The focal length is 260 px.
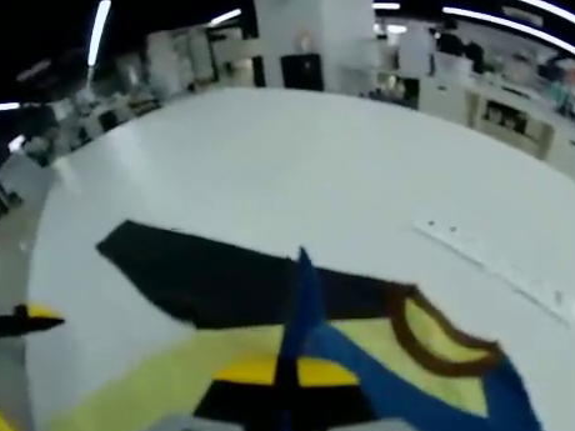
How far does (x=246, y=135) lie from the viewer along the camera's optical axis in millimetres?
698

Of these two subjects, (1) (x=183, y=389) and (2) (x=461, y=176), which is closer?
(1) (x=183, y=389)

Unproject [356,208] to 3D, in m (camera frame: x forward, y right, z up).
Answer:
(0.388, 0.105, 0.012)

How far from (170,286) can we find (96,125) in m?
5.02

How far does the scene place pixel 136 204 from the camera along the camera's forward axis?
1.543ft

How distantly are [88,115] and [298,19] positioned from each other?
13.489ft

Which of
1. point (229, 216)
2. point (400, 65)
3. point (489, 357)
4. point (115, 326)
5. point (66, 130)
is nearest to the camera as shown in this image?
point (489, 357)

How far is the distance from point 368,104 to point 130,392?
104.3 cm

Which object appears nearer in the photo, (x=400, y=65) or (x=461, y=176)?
(x=461, y=176)

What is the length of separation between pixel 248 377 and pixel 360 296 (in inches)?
7.81

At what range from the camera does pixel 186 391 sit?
188 millimetres

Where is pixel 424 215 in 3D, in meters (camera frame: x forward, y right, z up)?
(0.360, 0.207, 0.003)

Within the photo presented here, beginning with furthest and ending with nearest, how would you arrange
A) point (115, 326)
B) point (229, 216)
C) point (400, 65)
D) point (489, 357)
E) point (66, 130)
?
1. point (66, 130)
2. point (400, 65)
3. point (229, 216)
4. point (115, 326)
5. point (489, 357)

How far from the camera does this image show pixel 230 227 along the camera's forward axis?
378 mm

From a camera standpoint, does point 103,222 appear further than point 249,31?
No

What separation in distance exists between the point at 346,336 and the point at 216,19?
627.7cm

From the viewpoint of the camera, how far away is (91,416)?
15.1 centimetres

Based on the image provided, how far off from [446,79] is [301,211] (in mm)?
2062

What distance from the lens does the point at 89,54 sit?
3.39m

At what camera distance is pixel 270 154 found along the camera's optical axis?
577mm

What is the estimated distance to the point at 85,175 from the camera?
2.253 feet

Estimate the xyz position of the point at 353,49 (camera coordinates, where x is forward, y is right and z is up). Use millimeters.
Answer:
(2159, 646, 1646)

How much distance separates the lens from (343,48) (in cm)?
223.3
